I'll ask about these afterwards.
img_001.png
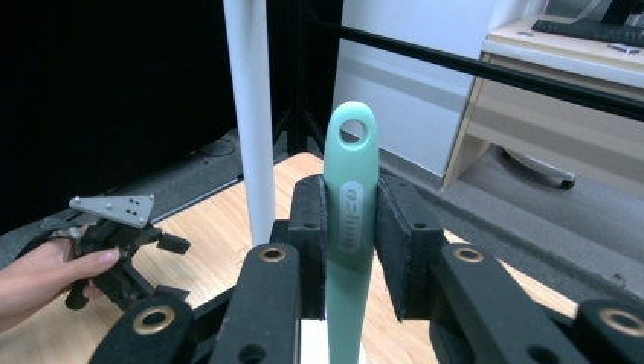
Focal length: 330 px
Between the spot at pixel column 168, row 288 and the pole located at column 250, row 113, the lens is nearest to the pole located at column 250, row 113.
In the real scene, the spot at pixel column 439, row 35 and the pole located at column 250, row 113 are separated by 54.9 inches, point to point.
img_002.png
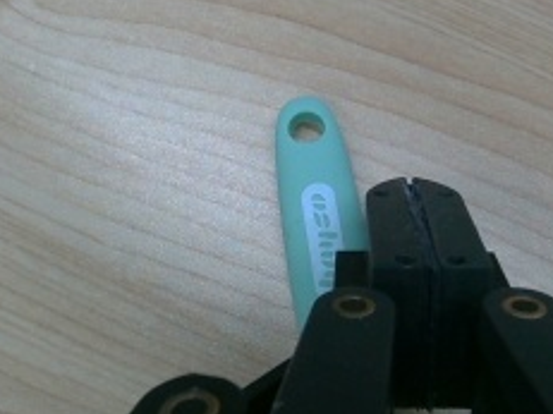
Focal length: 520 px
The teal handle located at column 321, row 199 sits 4.3 inches from the camera.
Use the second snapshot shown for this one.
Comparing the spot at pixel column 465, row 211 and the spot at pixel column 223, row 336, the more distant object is the spot at pixel column 223, row 336.
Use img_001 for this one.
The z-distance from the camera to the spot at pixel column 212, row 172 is 67.1 inches.
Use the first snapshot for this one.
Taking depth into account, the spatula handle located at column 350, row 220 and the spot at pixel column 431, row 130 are 61.7 inches apart.
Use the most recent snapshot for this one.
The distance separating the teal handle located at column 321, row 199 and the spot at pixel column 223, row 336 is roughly 1.4 inches.
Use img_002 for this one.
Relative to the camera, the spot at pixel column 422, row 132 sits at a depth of 4.7 inches.
